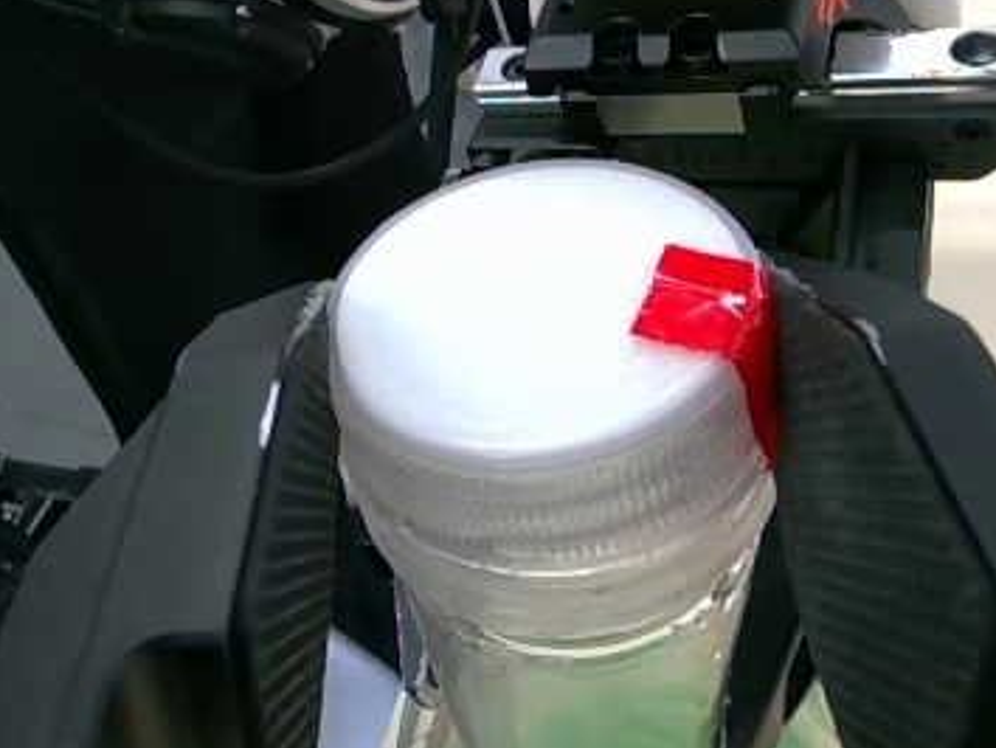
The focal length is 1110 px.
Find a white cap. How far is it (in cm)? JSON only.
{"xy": [555, 471], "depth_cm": 8.1}
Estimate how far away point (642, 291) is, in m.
0.09
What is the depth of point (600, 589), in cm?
9.2
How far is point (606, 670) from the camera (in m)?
0.10
